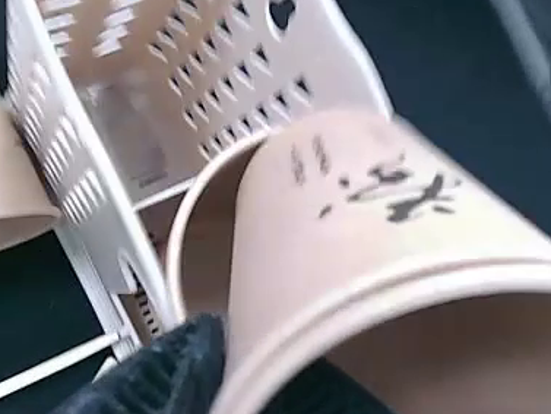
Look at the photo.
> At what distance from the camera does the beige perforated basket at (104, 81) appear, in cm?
31.4 centimetres
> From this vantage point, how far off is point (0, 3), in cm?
29.1 centimetres
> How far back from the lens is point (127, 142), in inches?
12.4 inches
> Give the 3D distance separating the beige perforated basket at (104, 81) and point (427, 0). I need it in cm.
18.9 centimetres
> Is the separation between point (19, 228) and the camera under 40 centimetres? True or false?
true
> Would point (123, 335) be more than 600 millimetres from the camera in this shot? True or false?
false
